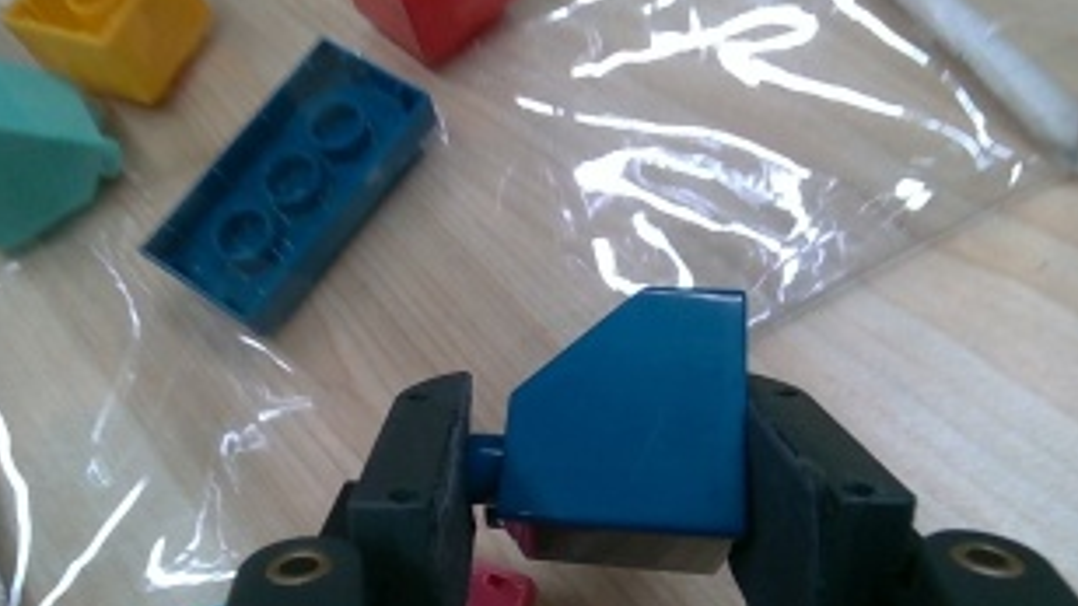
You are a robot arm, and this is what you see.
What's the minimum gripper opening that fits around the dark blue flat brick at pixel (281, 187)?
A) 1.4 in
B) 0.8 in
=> A
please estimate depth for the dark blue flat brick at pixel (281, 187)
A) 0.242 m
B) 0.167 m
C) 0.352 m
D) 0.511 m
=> B
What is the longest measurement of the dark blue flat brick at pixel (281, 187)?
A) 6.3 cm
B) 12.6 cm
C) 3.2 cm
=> A
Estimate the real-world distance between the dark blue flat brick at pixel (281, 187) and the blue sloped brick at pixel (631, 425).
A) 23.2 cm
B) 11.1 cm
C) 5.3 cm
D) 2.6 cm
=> B
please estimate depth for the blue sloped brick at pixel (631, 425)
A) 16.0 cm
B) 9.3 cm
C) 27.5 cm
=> B
